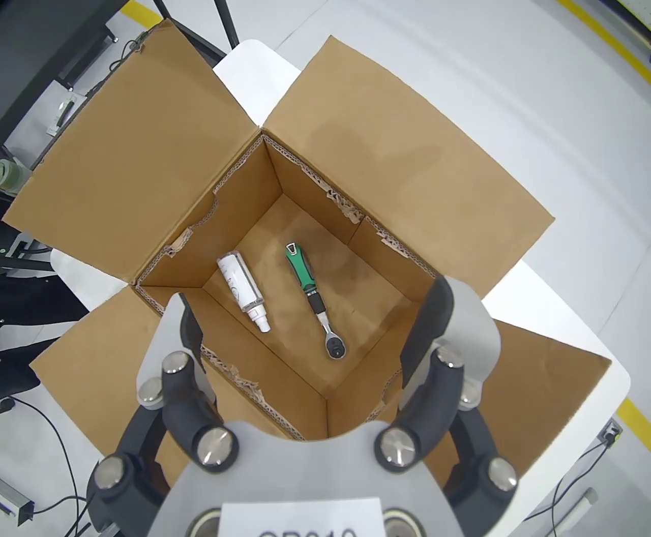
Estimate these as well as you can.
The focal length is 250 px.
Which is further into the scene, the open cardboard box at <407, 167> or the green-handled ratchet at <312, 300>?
The green-handled ratchet
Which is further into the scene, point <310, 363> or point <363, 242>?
Point <310, 363>
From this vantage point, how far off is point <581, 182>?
1.061m
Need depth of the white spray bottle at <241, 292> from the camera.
0.380m
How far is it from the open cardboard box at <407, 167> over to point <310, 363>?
0.320m
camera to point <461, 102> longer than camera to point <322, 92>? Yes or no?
Yes
